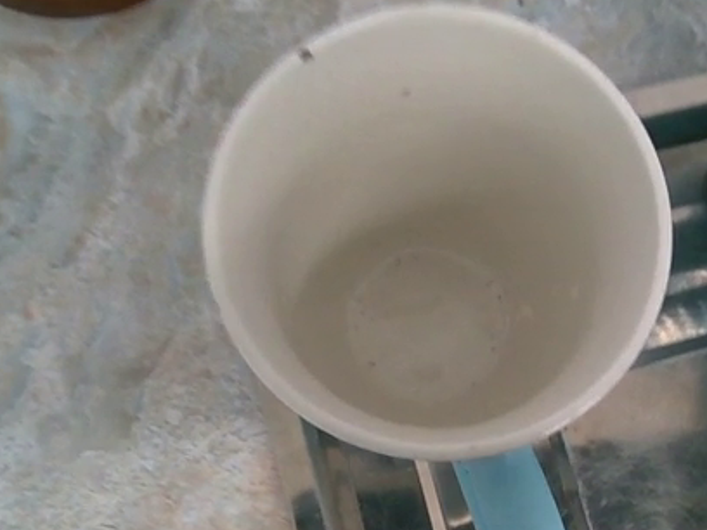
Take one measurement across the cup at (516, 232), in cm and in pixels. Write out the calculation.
Physical size ≈ 7.8 cm
Endpoints: (331, 432), (631, 111)
Size in the image = √((631 - 331)² + (432 - 111)²) = 439 px
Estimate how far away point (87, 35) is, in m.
0.226
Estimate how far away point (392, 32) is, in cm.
12.5
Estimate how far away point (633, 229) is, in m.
0.129
